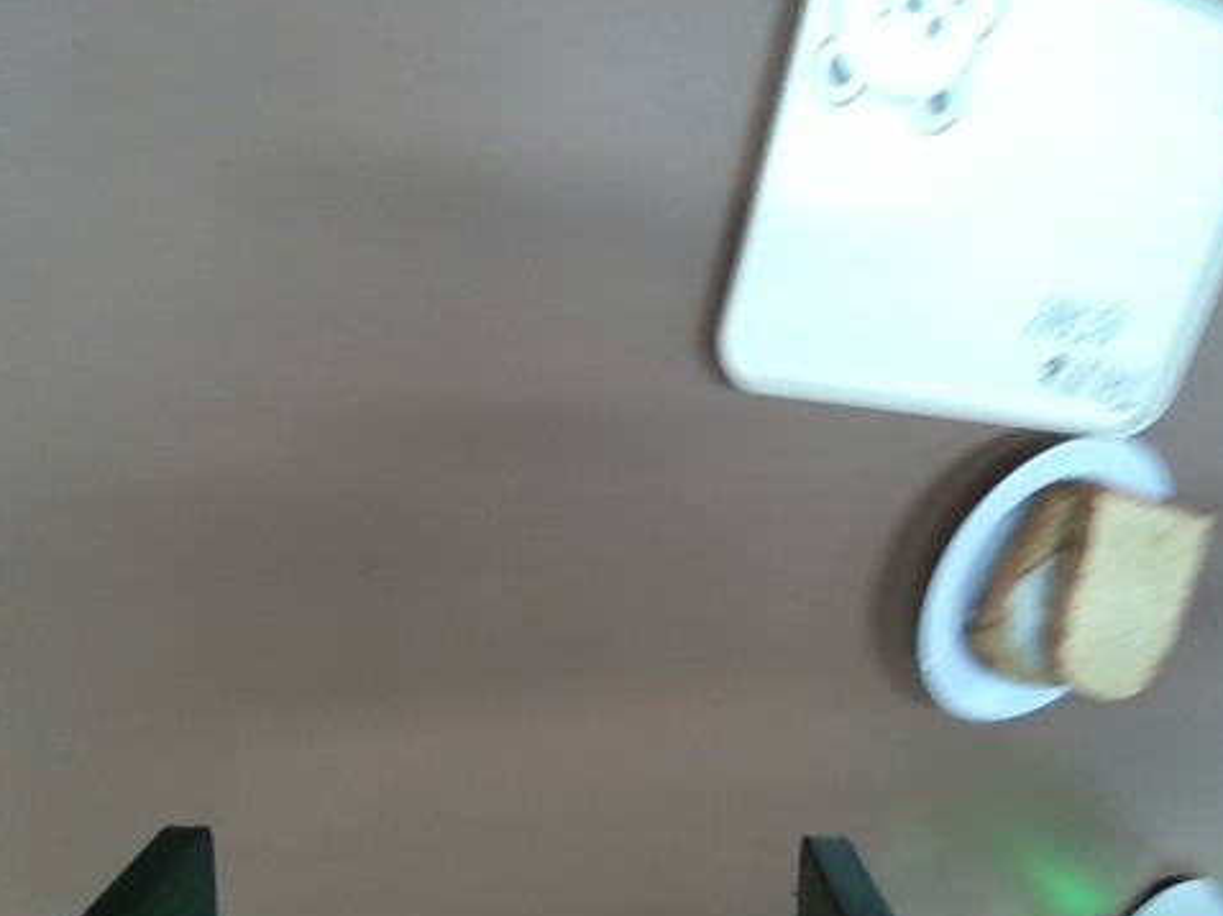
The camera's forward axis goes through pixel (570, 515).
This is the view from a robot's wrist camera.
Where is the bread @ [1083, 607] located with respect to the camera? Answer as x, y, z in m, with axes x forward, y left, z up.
(0.658, -0.342, -0.062)
